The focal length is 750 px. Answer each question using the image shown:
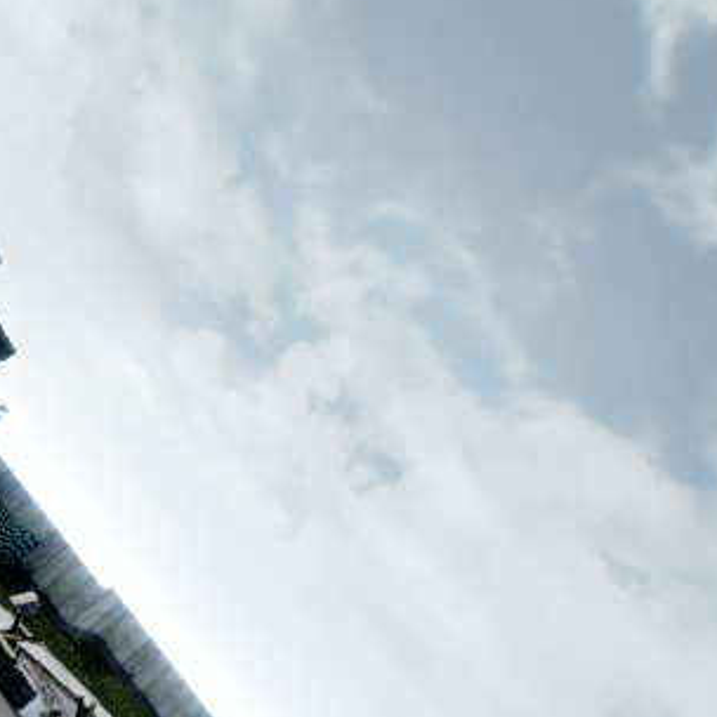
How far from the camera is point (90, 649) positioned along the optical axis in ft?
152

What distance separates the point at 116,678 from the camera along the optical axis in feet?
156

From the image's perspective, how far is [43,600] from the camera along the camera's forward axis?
1578 inches

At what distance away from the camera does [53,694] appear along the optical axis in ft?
91.6

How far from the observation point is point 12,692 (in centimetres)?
2153

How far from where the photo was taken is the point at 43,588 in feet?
132

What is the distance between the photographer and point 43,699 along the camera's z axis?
2588 cm

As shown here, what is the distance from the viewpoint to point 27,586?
40.2 meters
